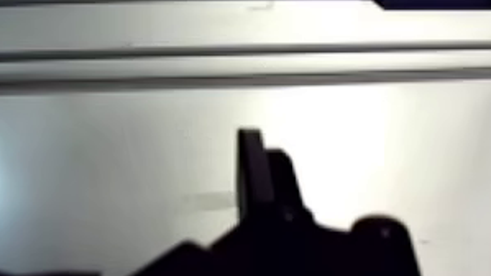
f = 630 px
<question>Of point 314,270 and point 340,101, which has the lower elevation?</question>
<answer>point 340,101</answer>
